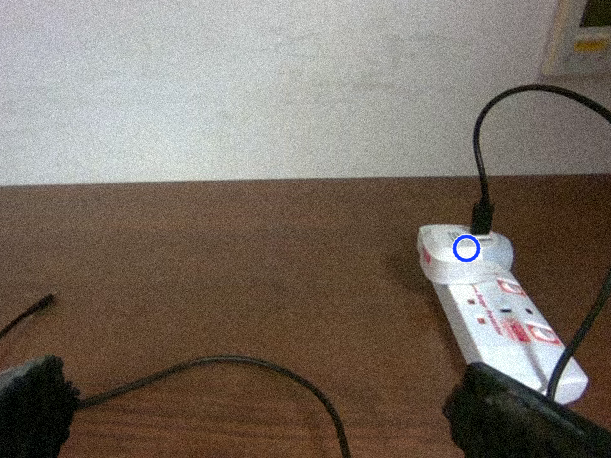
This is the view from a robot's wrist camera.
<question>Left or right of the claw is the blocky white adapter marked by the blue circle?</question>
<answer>Right</answer>
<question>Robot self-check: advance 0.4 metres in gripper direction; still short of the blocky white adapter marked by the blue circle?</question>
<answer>No</answer>
